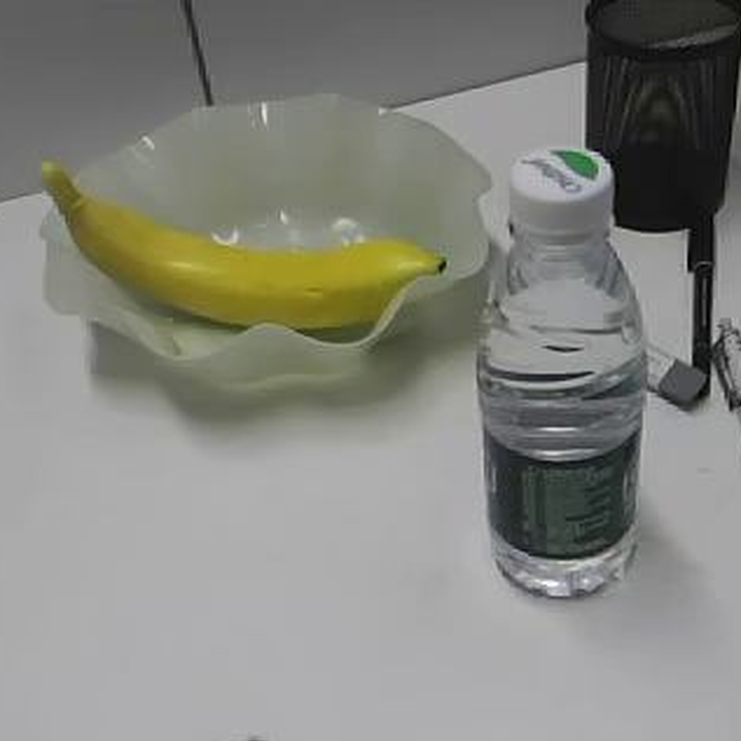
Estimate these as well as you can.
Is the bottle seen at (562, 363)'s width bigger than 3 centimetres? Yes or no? Yes
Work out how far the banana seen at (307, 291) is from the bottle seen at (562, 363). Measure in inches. 8.2
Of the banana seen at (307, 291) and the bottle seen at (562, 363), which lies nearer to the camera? bottle
